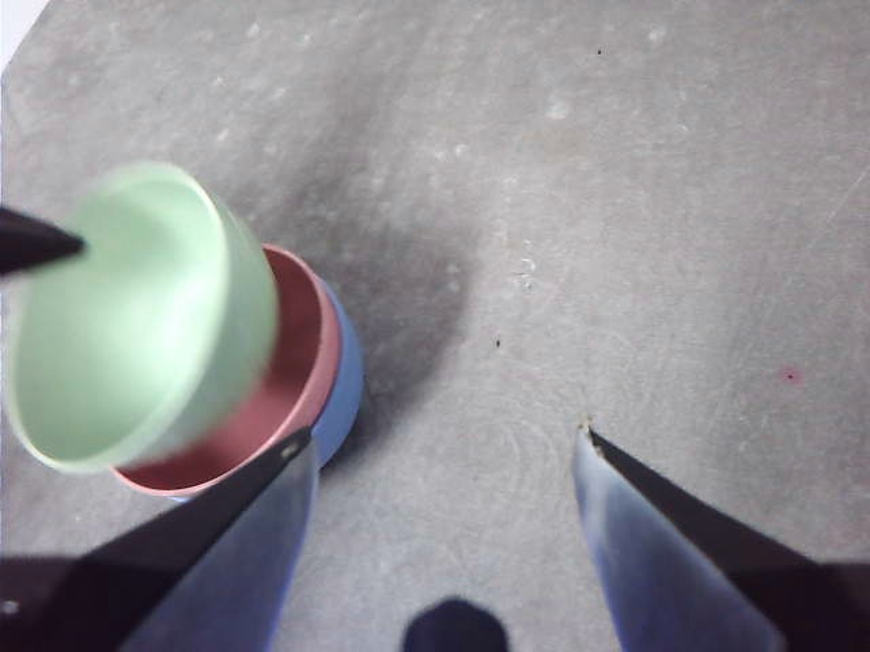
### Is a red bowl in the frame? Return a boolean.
true

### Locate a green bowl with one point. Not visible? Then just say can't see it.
(128, 314)

